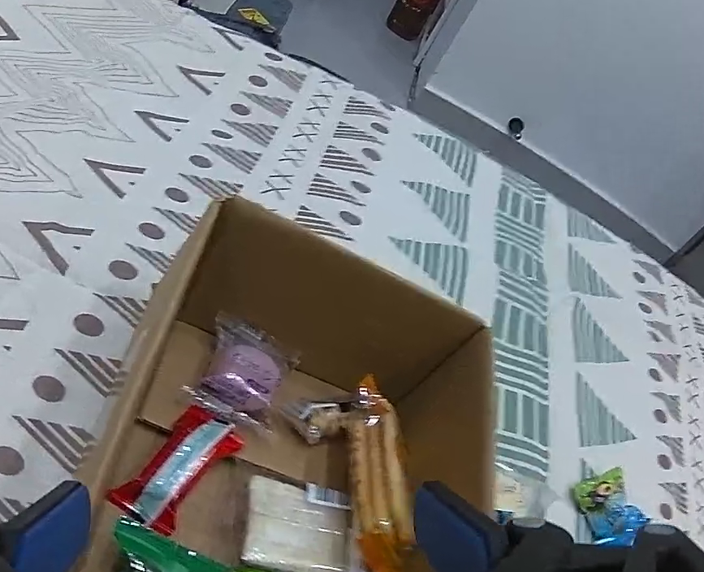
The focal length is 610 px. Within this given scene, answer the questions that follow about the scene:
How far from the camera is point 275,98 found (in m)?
0.52

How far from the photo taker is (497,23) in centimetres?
133.9

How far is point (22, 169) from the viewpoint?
1.156ft

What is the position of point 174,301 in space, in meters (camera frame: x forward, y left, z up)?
(0.217, 0.065, -0.005)

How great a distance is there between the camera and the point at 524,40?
1350 millimetres

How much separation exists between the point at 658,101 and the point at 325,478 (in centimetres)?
144.9

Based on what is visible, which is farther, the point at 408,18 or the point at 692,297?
the point at 408,18

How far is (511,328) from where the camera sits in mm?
460

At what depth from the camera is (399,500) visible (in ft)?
0.83

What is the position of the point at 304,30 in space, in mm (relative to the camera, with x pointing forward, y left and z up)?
(1581, 112, 714)

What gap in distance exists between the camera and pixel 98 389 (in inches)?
11.08

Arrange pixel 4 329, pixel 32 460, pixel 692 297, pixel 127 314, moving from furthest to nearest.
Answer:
1. pixel 692 297
2. pixel 127 314
3. pixel 4 329
4. pixel 32 460

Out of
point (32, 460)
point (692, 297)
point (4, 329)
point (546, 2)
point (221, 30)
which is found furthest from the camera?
point (546, 2)

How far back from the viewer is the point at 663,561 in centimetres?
8.3

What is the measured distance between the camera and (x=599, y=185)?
157.3cm

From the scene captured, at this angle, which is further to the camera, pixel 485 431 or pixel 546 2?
pixel 546 2

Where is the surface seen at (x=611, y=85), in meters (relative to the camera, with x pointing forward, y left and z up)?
(1.367, -0.665, 0.507)

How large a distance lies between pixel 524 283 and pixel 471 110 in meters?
1.14

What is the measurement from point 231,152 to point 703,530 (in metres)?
0.50

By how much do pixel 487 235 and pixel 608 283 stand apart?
14.3cm

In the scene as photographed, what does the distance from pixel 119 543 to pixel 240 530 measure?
61 millimetres

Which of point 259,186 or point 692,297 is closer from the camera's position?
point 259,186

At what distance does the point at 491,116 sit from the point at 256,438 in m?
1.40
